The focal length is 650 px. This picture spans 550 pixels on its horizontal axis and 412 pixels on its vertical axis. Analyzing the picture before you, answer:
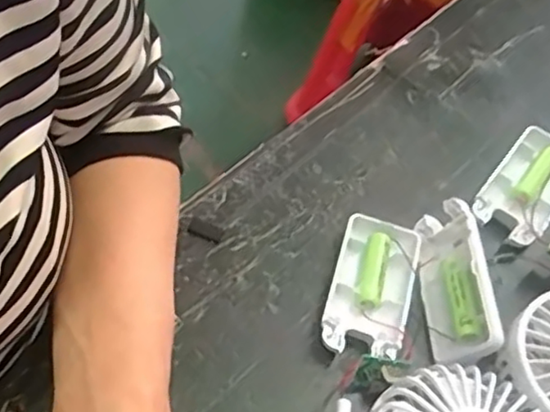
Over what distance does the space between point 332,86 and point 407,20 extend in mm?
206

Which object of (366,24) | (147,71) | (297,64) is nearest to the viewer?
(147,71)

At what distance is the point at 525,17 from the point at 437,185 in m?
0.230

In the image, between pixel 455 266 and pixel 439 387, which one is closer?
pixel 439 387

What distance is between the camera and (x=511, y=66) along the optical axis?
1.814 feet

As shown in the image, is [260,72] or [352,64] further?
[260,72]

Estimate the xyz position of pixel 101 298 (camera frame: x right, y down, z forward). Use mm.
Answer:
(-77, 42, 284)

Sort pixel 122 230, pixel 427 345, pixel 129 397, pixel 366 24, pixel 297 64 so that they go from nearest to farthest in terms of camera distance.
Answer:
1. pixel 129 397
2. pixel 122 230
3. pixel 427 345
4. pixel 366 24
5. pixel 297 64

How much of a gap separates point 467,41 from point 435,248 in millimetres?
215

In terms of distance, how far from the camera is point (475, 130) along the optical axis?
492 millimetres

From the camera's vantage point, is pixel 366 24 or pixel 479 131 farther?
pixel 366 24

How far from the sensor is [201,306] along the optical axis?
1.241ft

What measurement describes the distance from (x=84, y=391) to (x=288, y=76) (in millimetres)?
1644

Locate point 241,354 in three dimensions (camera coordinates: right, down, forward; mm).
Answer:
(-19, 83, 366)

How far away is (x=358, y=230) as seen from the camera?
0.417 metres

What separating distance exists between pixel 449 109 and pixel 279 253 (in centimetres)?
18.2

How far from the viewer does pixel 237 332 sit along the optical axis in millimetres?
373

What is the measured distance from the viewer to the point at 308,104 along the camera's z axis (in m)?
1.395

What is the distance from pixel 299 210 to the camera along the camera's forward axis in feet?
1.418

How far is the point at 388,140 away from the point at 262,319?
17.5 centimetres

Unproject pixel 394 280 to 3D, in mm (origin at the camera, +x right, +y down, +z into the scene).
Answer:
(69, 44, 396)

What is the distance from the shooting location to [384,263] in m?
0.402

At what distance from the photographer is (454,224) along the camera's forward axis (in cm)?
41.0
